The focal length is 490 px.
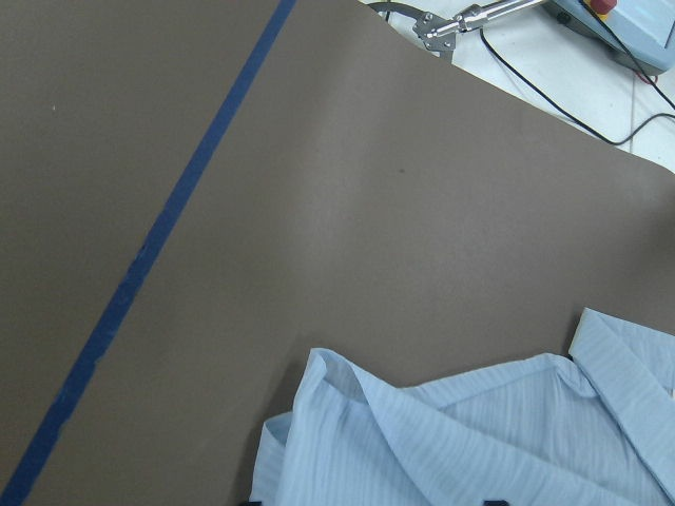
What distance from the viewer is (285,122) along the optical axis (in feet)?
1.092

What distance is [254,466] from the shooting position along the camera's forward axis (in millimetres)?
254

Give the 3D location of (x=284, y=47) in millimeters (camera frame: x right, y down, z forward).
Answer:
(-39, -150, 353)

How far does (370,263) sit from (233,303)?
9.2cm

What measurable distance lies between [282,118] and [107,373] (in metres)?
0.192

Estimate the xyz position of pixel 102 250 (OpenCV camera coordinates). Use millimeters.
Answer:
(-127, -3, 266)

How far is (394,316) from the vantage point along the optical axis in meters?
0.312

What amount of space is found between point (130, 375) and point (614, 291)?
1.144 feet

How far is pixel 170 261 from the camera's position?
0.276 meters

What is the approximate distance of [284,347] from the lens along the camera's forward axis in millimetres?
282

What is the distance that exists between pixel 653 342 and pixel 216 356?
327 millimetres

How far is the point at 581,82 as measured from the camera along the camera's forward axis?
627mm

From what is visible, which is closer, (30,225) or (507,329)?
(30,225)

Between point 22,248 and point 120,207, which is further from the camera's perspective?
point 120,207

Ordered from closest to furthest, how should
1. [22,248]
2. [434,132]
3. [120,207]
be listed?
1. [22,248]
2. [120,207]
3. [434,132]

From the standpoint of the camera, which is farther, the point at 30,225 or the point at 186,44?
the point at 186,44

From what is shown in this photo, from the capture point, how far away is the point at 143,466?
0.239 meters

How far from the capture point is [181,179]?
0.294 metres

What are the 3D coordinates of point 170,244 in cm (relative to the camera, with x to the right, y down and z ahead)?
(-9.5, -0.7, 27.9)

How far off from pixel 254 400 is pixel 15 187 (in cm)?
17.2

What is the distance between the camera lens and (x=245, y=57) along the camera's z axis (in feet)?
1.114

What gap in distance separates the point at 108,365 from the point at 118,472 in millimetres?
52

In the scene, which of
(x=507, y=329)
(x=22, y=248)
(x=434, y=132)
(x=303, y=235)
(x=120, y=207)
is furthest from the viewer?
(x=434, y=132)
